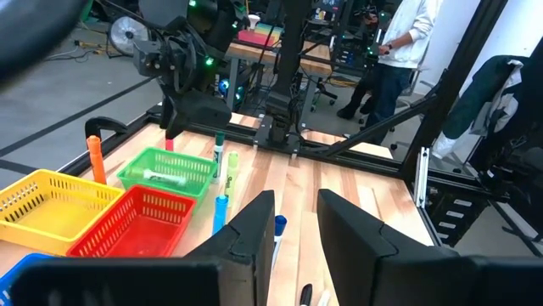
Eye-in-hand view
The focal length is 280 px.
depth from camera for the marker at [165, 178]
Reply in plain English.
Roughly 0.559 metres.
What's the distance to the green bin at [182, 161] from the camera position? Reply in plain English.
The green bin at [182, 161] sits about 0.572 metres away.
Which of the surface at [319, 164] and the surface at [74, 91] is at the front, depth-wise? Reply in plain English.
The surface at [319, 164] is closer to the camera.
